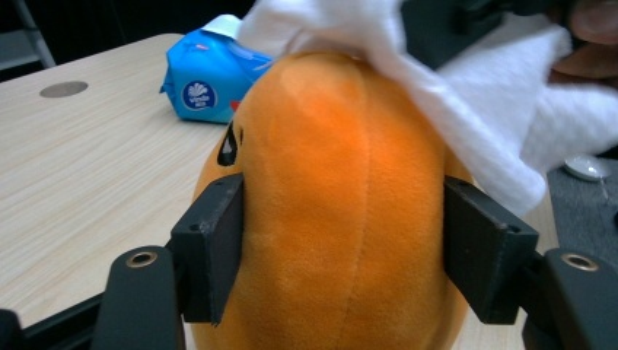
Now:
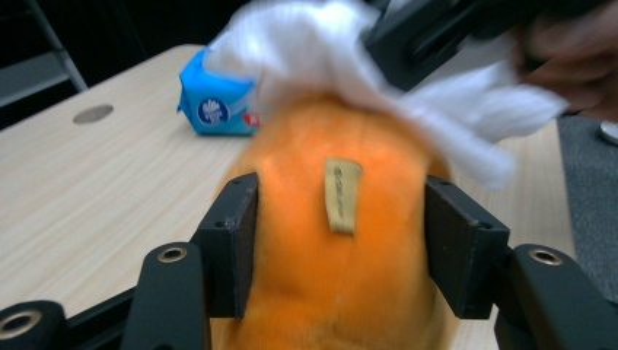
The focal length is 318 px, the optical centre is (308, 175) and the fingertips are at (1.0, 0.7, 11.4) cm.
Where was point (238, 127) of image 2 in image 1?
[224, 114]
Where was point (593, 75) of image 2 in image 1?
[613, 71]
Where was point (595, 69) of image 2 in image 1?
[613, 65]
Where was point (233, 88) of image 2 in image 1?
[224, 72]
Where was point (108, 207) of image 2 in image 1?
[72, 186]
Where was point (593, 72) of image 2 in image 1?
[613, 68]
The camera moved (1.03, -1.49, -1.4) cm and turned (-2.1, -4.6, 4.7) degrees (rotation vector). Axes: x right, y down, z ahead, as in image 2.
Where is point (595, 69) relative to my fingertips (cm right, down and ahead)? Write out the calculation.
Match in image 1: (613, 65)
Lens distortion: small
Without the rotation = (613, 65) rotated by (2.1, 4.6, -4.7) degrees = (660, 13)
Shift in x = 660 − 595 = 65 px
Pixels from centre = 660 − 308 = 352 px
Depth = (focal length × move right − pixels from centre × move ahead) ÷ shift = (318 × 1.03 − 352 × (-1.4)) ÷ 65 = (327.54 − (-492.8)) ÷ 65 = 820.34 ÷ 65 = 12.6 cm
Right of the camera = (x − centre x) × depth ÷ focal length = (595 − 308) × 12.6 ÷ 318 = 11.4 cm
Down from the camera = (y − centre y) × depth ÷ focal length = (69 − 175) × 12.6 ÷ 318 = -4.2 cm
From the fingertips = (right, down, depth) − fingertips = (11.4, -4.2, 12.6) − (1.0, 0.7, 11.4) = (10.4, -4.9, 1.2) cm
Between the fingers? no
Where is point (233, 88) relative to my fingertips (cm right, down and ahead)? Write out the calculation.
Match in image 1: (224, 72)
Lens distortion: small
Without the rotation = (224, 72) rotated by (2.1, 4.6, -4.7) degrees = (241, 67)
Shift in y = 67 − 88 = -21 px
Pixels from centre = 67 − 175 = -108 px
Depth = (focal length × move down − pixels from centre × move ahead) ÷ shift = (318 × (-1.49) − (-108) × (-1.4)) ÷ (-21) = (-473.82 − 151.2) ÷ (-21) = -625.02 ÷ (-21) = 29.8 cm
Right of the camera = (x − centre x) × depth ÷ focal length = (233 − 308) × 29.8 ÷ 318 = -7.0 cm
Down from the camera = (y − centre y) × depth ÷ focal length = (88 − 175) × 29.8 ÷ 318 = -8.2 cm
From the fingertips = (right, down, depth) − fingertips = (-7.0, -8.2, 29.8) − (1.0, 0.7, 11.4) = (-8.0, -8.9, 18.4) cm
Between the fingers? no
